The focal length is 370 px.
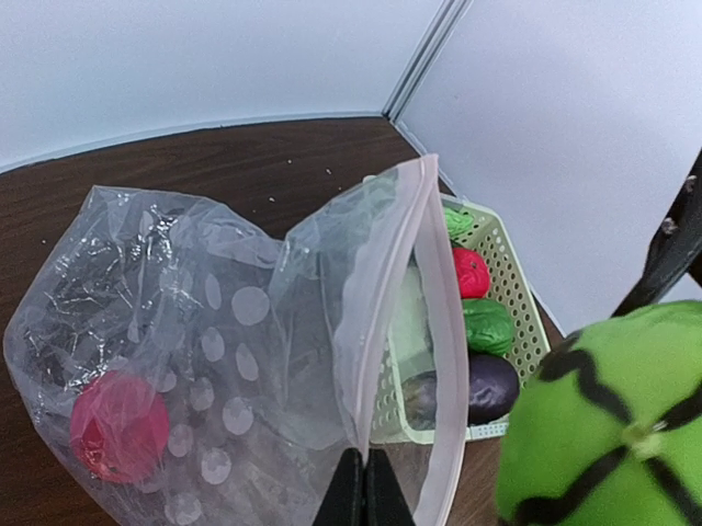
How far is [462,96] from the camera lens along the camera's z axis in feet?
1.994

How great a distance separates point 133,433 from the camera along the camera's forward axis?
21.2cm

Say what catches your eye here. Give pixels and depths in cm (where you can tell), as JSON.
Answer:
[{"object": "clear speckled zip-top bag", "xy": [219, 340]}, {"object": "red round food", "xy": [119, 425], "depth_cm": 20.6}]

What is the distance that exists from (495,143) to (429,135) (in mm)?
148

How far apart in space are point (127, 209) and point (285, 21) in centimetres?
33.7

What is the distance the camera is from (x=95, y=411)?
7.77 inches

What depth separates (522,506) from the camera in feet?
0.174

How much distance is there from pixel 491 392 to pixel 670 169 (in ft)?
1.359

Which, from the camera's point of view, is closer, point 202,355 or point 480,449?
point 202,355

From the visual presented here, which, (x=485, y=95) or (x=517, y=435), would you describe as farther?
(x=485, y=95)

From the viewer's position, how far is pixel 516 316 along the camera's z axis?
422mm

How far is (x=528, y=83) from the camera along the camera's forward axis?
0.509m

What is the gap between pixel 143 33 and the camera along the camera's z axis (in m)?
0.324

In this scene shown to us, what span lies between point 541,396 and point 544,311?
1.807 ft

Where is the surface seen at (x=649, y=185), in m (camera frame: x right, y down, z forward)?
(0.424, -0.129, 0.415)

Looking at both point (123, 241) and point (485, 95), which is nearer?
point (123, 241)

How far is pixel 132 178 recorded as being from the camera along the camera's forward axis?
14.92 inches

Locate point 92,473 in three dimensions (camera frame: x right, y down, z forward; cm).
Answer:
(-19.0, 14.2, 18.7)
